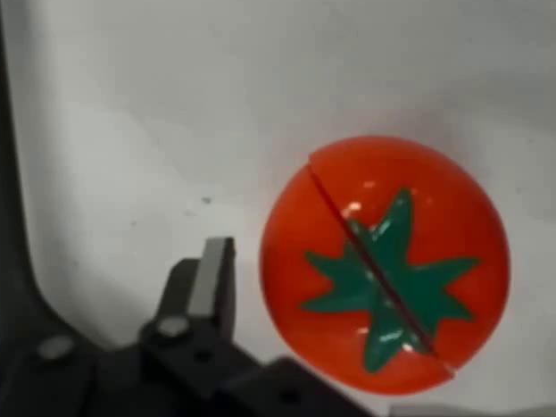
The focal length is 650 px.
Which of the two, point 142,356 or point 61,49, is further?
point 61,49

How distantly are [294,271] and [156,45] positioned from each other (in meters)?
0.077

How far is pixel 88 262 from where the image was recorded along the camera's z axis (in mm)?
194

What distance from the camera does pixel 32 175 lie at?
0.190 meters

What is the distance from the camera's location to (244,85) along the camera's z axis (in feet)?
0.586

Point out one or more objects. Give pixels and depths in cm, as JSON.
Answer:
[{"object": "red toy tomato", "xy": [371, 260], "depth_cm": 14.1}]

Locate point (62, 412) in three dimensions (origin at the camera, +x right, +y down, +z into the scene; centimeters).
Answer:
(-3.1, 2.9, 9.5)

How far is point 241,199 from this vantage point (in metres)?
0.186

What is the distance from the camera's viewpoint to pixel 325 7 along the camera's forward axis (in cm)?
17.2

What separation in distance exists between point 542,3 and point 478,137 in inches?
1.49

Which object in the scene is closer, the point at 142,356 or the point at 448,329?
the point at 142,356

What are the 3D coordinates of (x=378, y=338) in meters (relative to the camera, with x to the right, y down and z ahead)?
(0.022, 0.028, 0.142)

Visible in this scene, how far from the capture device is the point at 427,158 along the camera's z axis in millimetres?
146

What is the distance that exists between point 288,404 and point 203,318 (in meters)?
0.035

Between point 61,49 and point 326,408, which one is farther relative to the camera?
point 61,49

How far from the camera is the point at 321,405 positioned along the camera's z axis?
90 millimetres

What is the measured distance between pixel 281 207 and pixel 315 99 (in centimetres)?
4.2

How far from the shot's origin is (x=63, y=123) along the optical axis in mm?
186
